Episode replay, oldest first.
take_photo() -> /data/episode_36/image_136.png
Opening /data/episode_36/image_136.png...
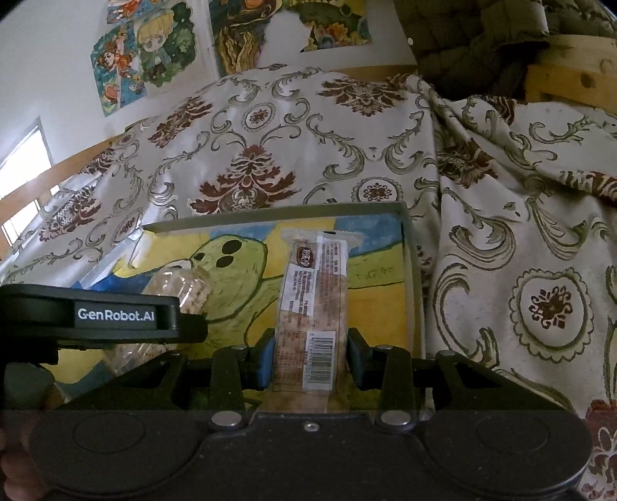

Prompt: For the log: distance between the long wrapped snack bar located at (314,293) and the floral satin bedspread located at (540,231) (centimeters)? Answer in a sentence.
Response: They're about 19.8cm apart.

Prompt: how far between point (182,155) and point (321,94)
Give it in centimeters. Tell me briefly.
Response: About 28.3cm, straight-line.

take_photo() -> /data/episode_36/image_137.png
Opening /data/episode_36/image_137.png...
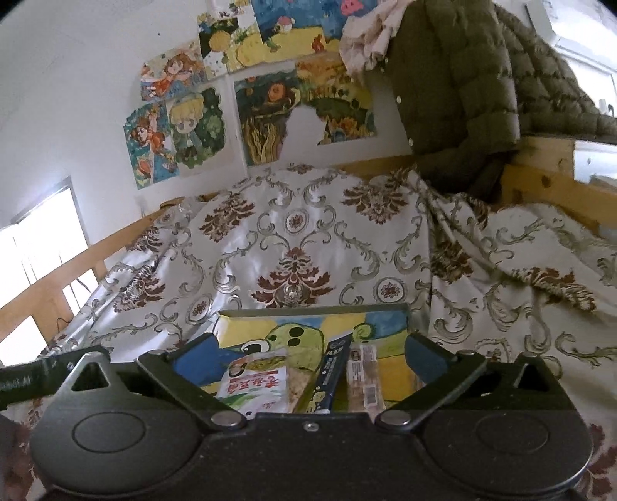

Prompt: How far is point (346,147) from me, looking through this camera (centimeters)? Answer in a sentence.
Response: It's about 107.0cm away.

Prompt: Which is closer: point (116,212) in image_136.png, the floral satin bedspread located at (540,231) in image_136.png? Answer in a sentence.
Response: The floral satin bedspread located at (540,231) in image_136.png sits closer.

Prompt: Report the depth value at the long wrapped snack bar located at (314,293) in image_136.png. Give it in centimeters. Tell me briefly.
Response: 14.4cm, roughly.

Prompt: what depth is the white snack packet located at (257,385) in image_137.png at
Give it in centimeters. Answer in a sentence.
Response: I'd say 33.2cm.

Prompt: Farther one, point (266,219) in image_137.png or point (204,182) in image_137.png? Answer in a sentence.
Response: Point (204,182) in image_137.png is deeper.

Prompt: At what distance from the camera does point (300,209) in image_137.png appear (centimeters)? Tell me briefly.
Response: About 71.4cm from the camera.

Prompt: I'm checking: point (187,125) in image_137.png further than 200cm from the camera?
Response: No.

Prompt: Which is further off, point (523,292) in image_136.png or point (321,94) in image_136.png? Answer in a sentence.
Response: Point (321,94) in image_136.png is further away.

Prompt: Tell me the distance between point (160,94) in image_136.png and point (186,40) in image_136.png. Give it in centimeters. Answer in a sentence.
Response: It's about 23.2cm.

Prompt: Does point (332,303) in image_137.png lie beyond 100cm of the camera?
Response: No.

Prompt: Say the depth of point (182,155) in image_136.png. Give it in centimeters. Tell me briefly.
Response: Depth: 45.7cm.

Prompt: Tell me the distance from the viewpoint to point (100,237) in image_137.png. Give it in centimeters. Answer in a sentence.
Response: The camera is 125.1cm from point (100,237) in image_137.png.

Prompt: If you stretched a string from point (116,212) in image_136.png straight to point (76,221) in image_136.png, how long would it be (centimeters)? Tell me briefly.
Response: Estimated: 10.6cm.

